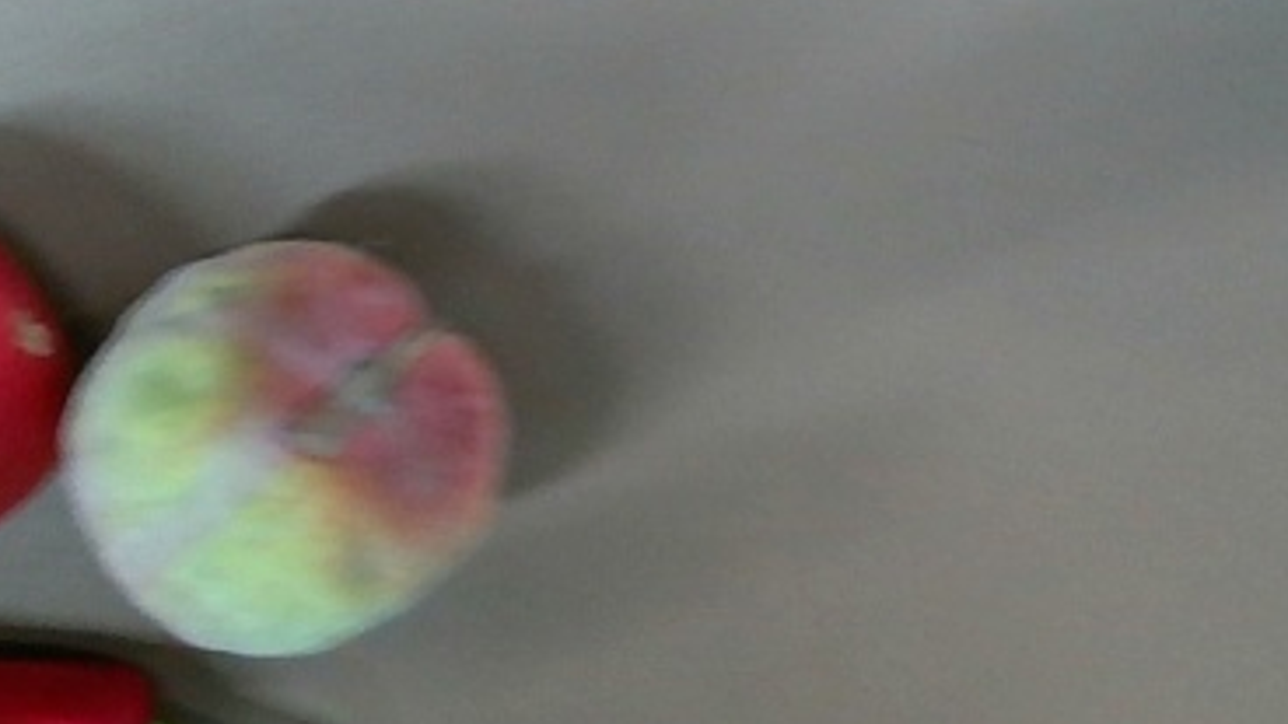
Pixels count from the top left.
For a two-finger grasp, how wide is the fruit at column 285, row 445? (in cm)
6.9 centimeters
